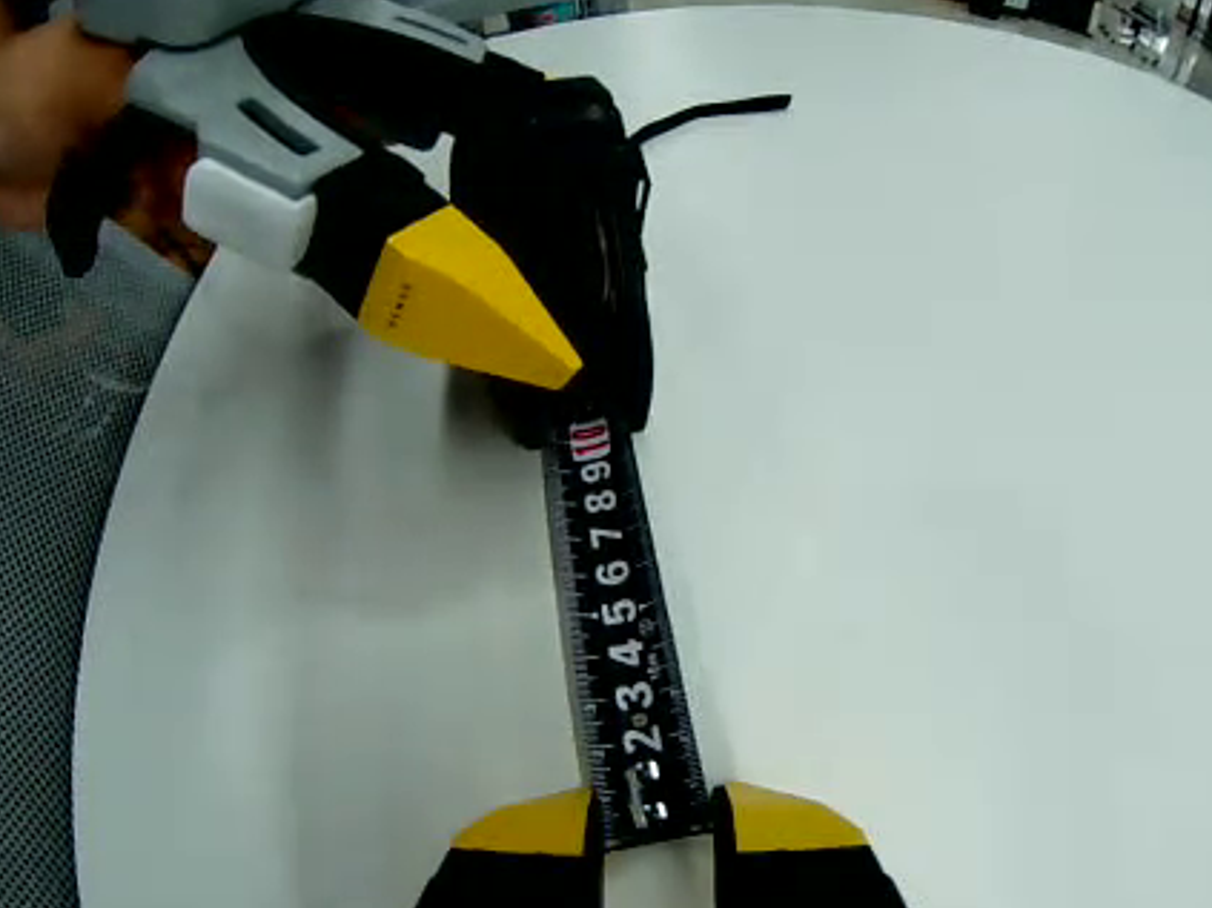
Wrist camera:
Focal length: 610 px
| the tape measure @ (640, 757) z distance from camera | 11 cm. |
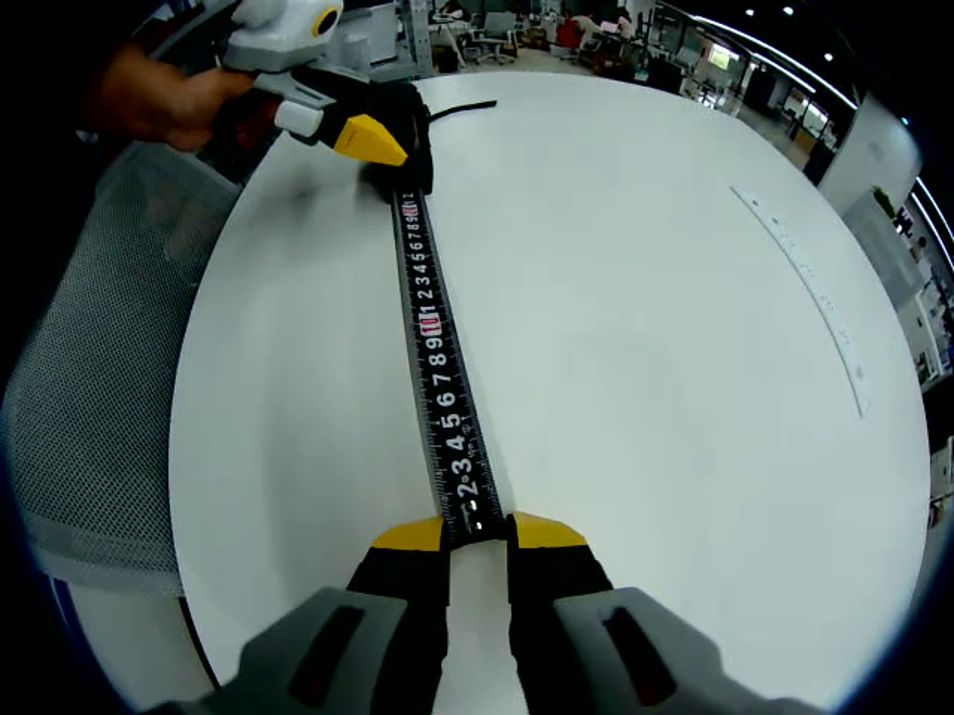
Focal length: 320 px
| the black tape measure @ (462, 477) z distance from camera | 12 cm. |
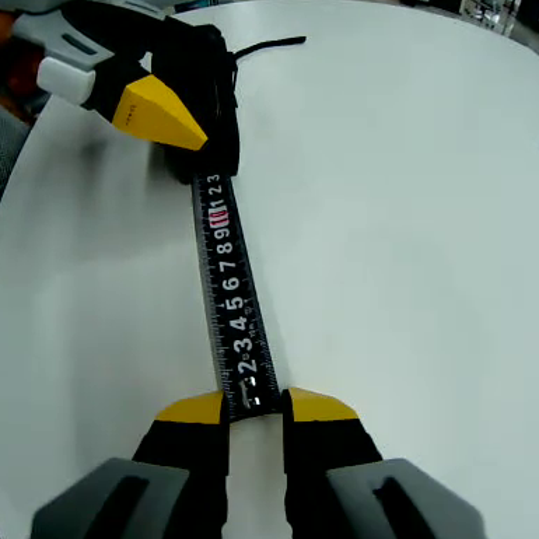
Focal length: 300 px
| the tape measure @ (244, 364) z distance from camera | 12 cm. |
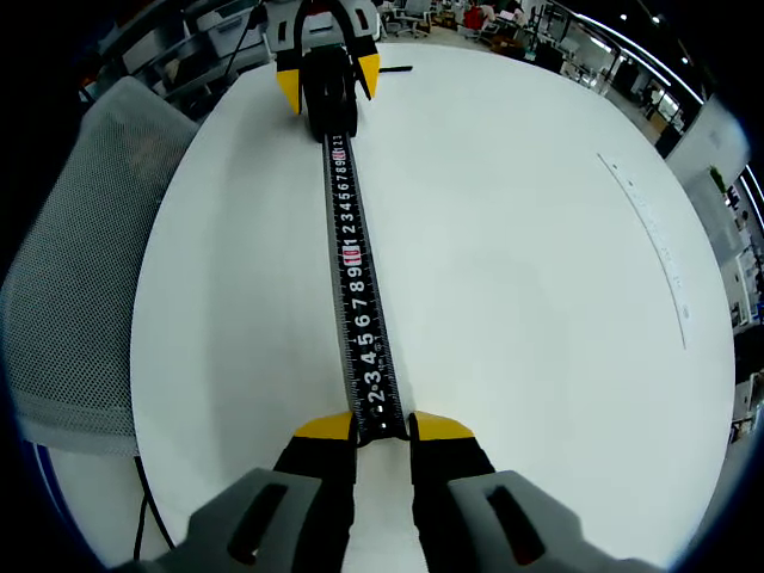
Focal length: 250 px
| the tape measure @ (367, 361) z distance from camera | 12 cm. |
